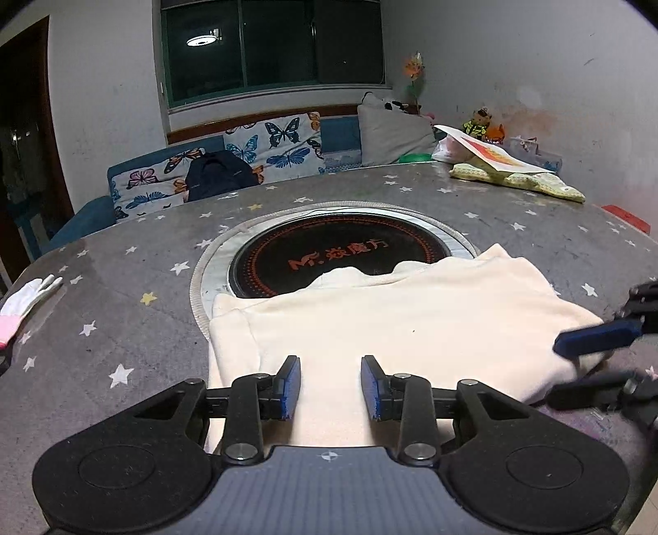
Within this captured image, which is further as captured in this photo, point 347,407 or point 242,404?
point 347,407

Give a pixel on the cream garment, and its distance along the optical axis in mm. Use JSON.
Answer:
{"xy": [395, 324], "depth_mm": 194}

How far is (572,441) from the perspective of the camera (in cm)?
4.8

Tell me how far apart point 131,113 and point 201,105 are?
2.229ft

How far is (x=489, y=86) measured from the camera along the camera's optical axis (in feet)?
4.96

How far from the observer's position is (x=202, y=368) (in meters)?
0.20

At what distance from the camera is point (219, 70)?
6.451ft

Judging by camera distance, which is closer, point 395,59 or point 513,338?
point 513,338

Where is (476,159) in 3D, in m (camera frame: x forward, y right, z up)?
(0.573, 0.320, 0.287)

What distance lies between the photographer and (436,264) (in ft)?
0.84

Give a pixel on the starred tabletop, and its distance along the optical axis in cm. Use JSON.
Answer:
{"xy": [135, 264], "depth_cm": 34.2}

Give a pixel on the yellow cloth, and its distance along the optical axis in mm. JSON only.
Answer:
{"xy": [514, 182], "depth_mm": 509}

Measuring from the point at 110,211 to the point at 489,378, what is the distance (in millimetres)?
1819

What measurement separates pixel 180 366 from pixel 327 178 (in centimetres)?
48.6

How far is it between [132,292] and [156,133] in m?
1.83

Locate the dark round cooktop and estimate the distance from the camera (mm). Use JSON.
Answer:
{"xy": [342, 254], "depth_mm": 327}

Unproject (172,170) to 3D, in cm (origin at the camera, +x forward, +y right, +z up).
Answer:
(148.2, -90.7, 67.9)

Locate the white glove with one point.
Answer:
(25, 299)

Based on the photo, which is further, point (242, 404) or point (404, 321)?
point (404, 321)

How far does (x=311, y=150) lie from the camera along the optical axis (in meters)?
1.72

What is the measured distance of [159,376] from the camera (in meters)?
0.19

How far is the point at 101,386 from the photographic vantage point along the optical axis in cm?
18.0
